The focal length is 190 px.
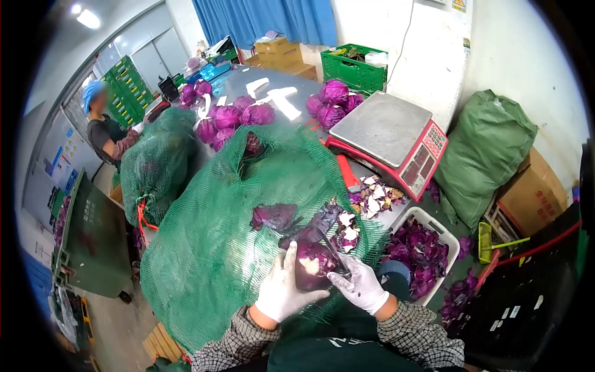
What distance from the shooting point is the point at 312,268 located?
0.32 m

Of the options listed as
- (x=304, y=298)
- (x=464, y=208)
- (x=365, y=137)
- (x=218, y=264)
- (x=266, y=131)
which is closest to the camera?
(x=304, y=298)

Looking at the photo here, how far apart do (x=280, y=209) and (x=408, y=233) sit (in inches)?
30.46

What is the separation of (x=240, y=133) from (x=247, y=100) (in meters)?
0.28

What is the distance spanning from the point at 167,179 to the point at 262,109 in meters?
0.42

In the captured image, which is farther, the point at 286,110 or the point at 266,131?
the point at 286,110

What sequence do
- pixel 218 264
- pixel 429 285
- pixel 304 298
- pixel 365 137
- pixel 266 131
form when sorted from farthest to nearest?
pixel 429 285 → pixel 266 131 → pixel 365 137 → pixel 218 264 → pixel 304 298

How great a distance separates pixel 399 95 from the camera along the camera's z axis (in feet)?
3.30

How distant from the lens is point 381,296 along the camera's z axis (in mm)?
268

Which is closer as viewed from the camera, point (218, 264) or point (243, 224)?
point (218, 264)

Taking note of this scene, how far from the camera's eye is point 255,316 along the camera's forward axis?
0.867ft

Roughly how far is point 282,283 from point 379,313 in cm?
17.9

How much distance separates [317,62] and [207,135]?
1.83 m

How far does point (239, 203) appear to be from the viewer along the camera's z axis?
52.5cm

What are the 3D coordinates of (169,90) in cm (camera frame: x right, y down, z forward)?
(-125.0, -90.0, 125.5)

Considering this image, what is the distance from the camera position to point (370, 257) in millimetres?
415

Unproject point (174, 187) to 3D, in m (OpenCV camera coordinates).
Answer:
(-0.480, -0.001, 0.580)

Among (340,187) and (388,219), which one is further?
(340,187)

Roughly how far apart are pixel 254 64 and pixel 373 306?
306.2cm

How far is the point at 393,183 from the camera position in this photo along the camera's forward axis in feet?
1.55

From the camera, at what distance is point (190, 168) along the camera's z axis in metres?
0.72

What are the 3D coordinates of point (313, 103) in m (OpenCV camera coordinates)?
(0.032, -0.313, 0.657)

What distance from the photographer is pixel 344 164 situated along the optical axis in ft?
1.83
